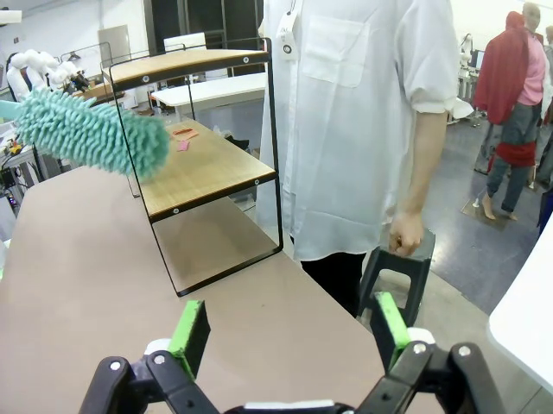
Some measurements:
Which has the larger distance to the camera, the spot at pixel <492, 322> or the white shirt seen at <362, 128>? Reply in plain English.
The white shirt seen at <362, 128>, it's more distant.
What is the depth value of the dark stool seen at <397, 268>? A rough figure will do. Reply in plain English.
Approximately 1221 mm.
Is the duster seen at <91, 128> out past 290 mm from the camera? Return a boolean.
True
